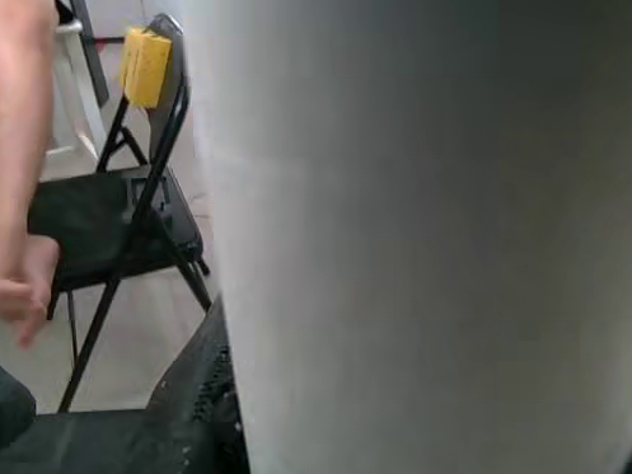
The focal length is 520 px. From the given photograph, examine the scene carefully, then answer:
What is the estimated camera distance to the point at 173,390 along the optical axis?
0.069 metres

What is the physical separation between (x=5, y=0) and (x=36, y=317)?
53.2cm

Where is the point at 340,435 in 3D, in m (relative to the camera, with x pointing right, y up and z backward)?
(0.003, -0.024, -0.064)

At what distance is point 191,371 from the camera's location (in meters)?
0.070

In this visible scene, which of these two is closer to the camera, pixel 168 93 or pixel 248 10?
pixel 248 10

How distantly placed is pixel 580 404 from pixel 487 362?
0.014m

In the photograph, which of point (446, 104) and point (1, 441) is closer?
point (446, 104)

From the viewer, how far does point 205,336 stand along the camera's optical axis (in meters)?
0.072

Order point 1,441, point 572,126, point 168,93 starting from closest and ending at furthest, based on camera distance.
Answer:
1. point 572,126
2. point 1,441
3. point 168,93

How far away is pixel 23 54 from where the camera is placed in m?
0.856

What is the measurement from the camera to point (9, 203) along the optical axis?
799mm

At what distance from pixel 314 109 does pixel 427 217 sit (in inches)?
0.57

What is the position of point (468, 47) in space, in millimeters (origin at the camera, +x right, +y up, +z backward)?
(12, 15, -40)

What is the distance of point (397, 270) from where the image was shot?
52 millimetres

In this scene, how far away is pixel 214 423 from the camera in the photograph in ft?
0.220

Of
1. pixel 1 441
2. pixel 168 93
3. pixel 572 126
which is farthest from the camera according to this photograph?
pixel 168 93

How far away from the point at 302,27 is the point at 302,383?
3.9 centimetres

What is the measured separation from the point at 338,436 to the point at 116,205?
0.963 meters

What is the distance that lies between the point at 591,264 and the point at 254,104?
1.43 inches

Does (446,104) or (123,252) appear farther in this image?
(123,252)

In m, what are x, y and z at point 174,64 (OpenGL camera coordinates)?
(-0.210, 0.259, -0.770)

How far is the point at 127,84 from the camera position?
86.3 cm

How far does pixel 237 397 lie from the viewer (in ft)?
0.221
